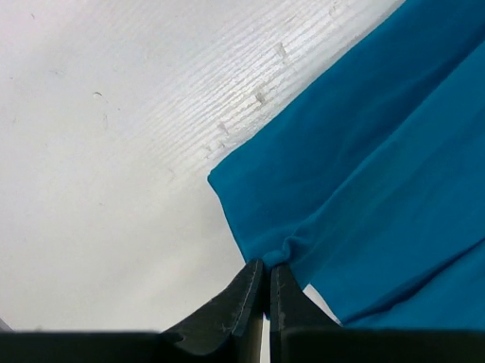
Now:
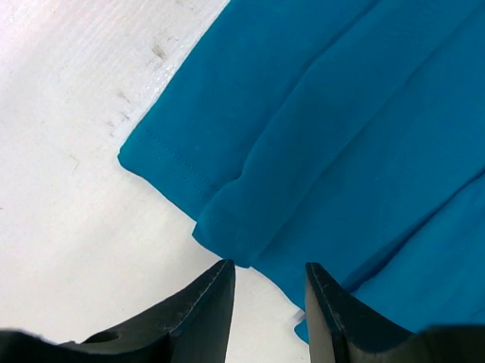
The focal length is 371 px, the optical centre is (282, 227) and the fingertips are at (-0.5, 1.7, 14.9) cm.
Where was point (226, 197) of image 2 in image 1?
[302, 229]
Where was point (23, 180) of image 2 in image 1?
[125, 183]
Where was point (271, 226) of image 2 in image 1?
[331, 252]
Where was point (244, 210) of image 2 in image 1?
[313, 238]
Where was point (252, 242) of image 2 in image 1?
[313, 263]
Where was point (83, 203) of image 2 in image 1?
[171, 209]
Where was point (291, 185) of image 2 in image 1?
[351, 222]
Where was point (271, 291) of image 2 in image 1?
[318, 304]
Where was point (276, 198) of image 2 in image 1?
[338, 230]
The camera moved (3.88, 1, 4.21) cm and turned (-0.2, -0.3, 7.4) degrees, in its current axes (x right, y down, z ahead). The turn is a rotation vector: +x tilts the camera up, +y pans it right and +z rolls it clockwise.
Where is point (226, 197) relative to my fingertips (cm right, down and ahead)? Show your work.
In image 1: (302, 229)
Lens distortion: small
Without the rotation = (302, 229) rotated by (0.2, 0.3, -7.4) degrees = (304, 225)
Parallax in x = 304 − 226 = 78 px
Pixels from centre = 304 − 282 = 22 px
Depth = (focal length × move right − pixels from centre × move ahead) ÷ parallax = (371 × 3.88 − 22 × 4.21) ÷ 78 = (1439.48 − 92.62) ÷ 78 = 1346.86 ÷ 78 = 17.3 cm
Right of the camera = (x − centre x) × depth ÷ focal length = (226 − 282) × 17.3 ÷ 371 = -2.6 cm
Down from the camera = (y − centre y) × depth ÷ focal length = (197 − 227) × 17.3 ÷ 371 = -1.4 cm
Offset = (right, down, depth) − fingertips = (-2.6, -1.4, 17.3) − (-0.5, 1.7, 14.9) = (-2.1, -3.1, 2.4) cm
Would the fingertips close on that exact spot? no
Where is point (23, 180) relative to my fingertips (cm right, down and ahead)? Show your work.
In image 1: (125, 183)
Lens distortion: small
Without the rotation = (125, 183) rotated by (0.2, 0.3, -7.4) degrees = (123, 202)
Parallax in x = 123 − 23 = 100 px
Pixels from centre = 123 − 282 = -159 px
Depth = (focal length × move right − pixels from centre × move ahead) ÷ parallax = (371 × 3.88 − (-159) × 4.21) ÷ 100 = (1439.48 − (-669.39)) ÷ 100 = 2108.87 ÷ 100 = 21.1 cm
Right of the camera ≈ -15.0 cm
Down from the camera ≈ -2.7 cm
Offset = (right, down, depth) − fingertips = (-15.0, -2.7, 21.1) − (-0.5, 1.7, 14.9) = (-14.5, -4.4, 6.2) cm
Would the fingertips close on that exact spot? no
